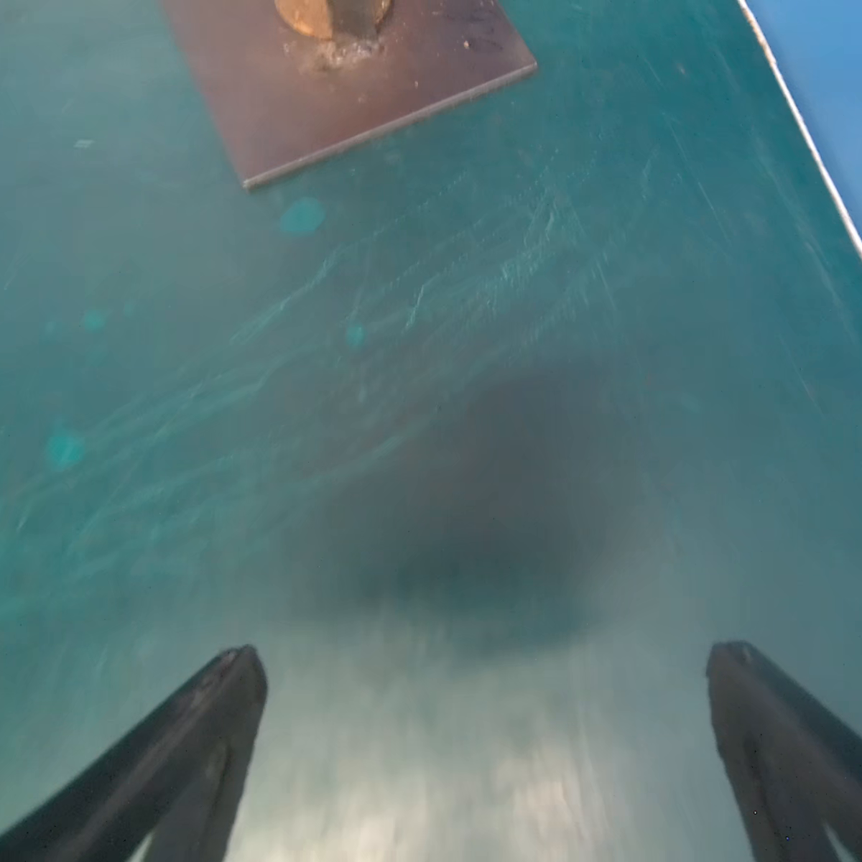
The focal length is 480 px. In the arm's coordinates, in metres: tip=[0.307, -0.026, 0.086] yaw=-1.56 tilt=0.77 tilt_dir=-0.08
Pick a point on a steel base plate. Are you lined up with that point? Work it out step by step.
Steel base plate: at (305, 97)
Where the gripper would land if lowered vertically: (458, 637)
Gap right in the image ~ -0.073 m
Gap up in the image ~ 0.211 m
Image right, in the arm's axes = (cos(yaw), sin(yaw)) = (cos(-1.56), sin(-1.56)) = (0.011, -1.000)
Image up, in the arm's axes = (-sin(yaw), cos(yaw)) = (1.000, 0.011)
Move = gap right * image right + gap up * image up = -0.073 * (0.011, -1.000) + 0.211 * (1.000, 0.011) = (0.210, 0.075) m
New position = tip + move = (0.307, -0.026) + (0.210, 0.075) = (0.517, 0.049) m
Length of the move = sqrt(0.210**2 + 0.075**2) = 0.223 m
Lined up (within 0.02 m)? 0.223 >= 0.02, so no
